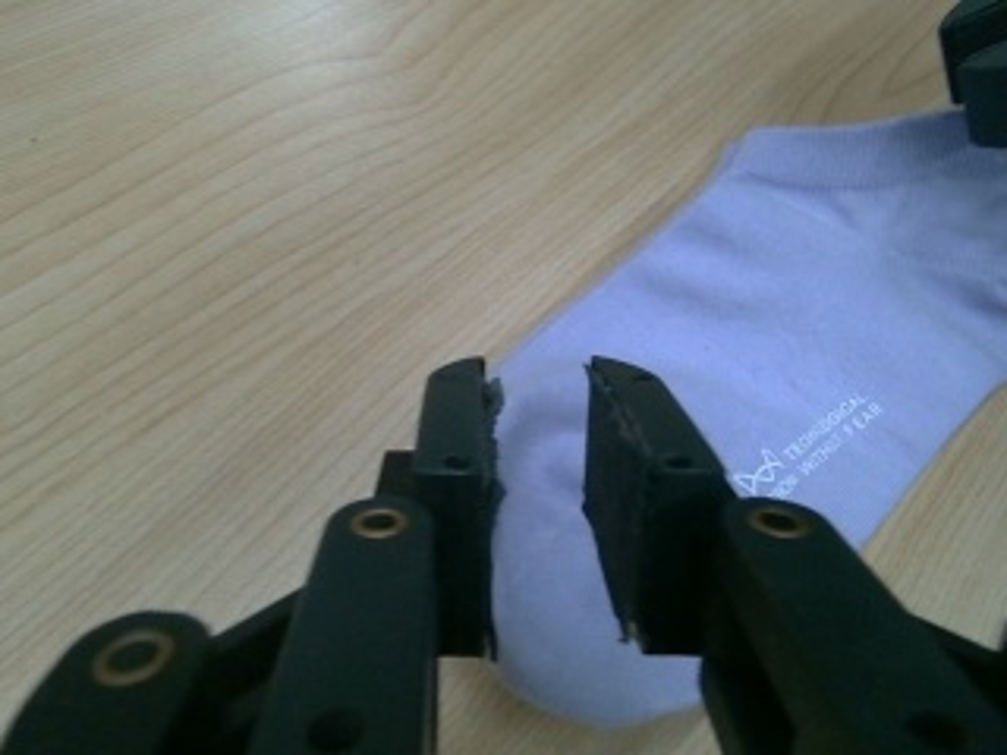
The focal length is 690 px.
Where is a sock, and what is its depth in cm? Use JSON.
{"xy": [866, 275], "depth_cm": 17.4}
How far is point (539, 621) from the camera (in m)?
0.119
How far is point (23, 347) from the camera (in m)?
0.160
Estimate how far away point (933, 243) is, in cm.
17.7
